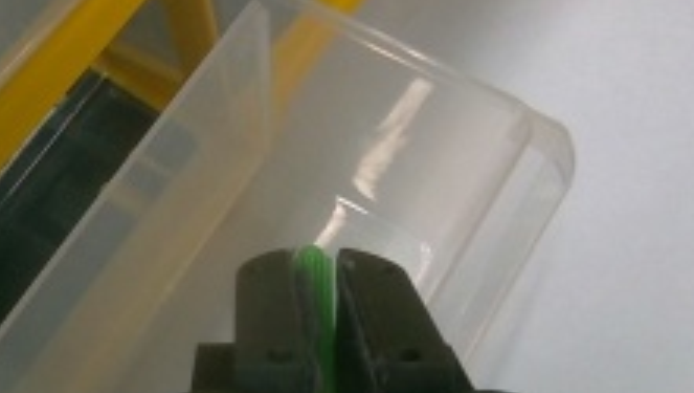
**Find the real distance, not the image one, between the spot at pixel (601,356) and the spot at pixel (73,205).
A) 395 mm B) 865 mm C) 180 mm D) 1895 mm**
C) 180 mm

**How far do you reckon the spot at pixel (158,111) is from the spot at pixel (246,334)?
A) 92 mm B) 166 mm**
B) 166 mm

**Q: distance between the spot at pixel (32,334) and the spot at pixel (595,363)?
A) 94 mm B) 176 mm**
B) 176 mm

**Which has the lower depth value, the spot at pixel (246,334) or the spot at pixel (601,356)?
A) the spot at pixel (246,334) B) the spot at pixel (601,356)**
A) the spot at pixel (246,334)

**how far away is the spot at pixel (591,303) from the camera in this shot
A) 238 mm B) 392 mm**
A) 238 mm

